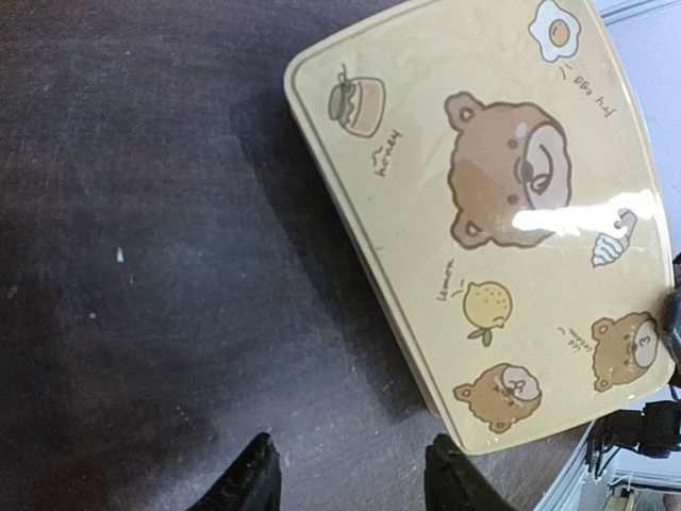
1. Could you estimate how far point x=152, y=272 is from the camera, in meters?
approximately 0.11 meters
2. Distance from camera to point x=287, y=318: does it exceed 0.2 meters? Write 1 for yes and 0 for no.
0
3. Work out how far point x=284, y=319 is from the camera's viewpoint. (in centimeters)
approximately 14 centimeters
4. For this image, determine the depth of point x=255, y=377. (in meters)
approximately 0.13 meters
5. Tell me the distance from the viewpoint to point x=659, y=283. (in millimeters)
approximately 104 millimeters
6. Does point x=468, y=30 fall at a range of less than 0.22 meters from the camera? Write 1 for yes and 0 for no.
1
